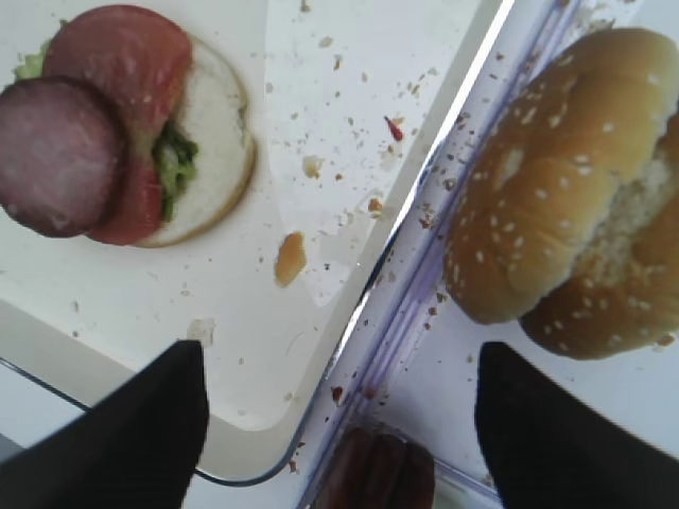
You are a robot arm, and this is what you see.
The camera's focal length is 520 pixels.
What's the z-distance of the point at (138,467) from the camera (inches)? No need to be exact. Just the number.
3
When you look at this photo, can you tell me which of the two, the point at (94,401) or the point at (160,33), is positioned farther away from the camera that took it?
point at (94,401)
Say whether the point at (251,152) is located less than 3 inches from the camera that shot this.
no
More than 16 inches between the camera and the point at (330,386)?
no
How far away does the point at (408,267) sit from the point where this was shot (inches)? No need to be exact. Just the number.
8
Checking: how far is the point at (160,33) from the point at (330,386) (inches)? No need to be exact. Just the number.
6
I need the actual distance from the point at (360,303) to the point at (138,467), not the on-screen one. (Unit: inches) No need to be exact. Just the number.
5
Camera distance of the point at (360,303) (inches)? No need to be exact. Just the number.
8
